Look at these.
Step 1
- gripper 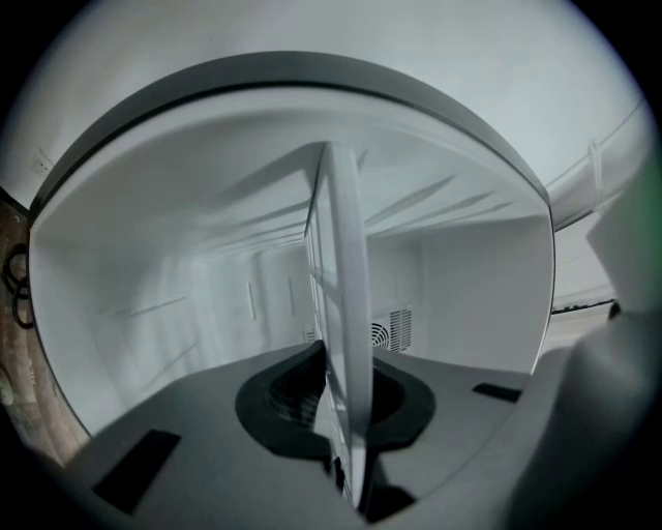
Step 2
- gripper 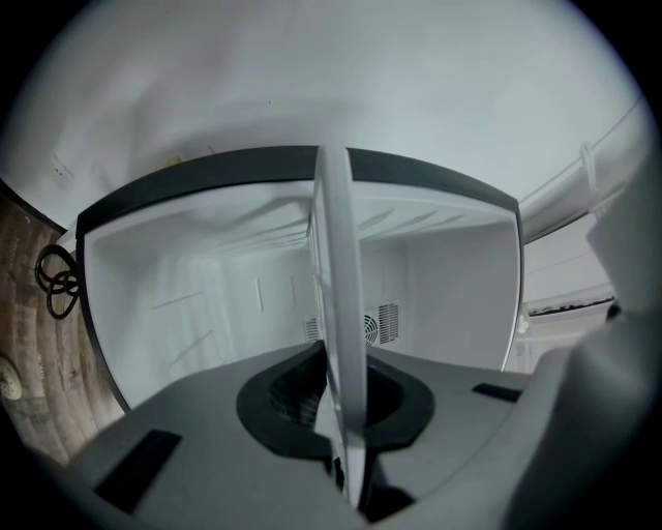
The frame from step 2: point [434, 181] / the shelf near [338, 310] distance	111 mm
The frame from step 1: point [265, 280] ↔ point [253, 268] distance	25 mm
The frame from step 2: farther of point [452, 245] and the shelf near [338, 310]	point [452, 245]
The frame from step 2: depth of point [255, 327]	262 mm
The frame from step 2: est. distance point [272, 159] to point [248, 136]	264 mm
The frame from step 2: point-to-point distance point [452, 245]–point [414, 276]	103 mm
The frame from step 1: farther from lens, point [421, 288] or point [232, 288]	point [421, 288]
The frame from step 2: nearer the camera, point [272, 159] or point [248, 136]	point [272, 159]
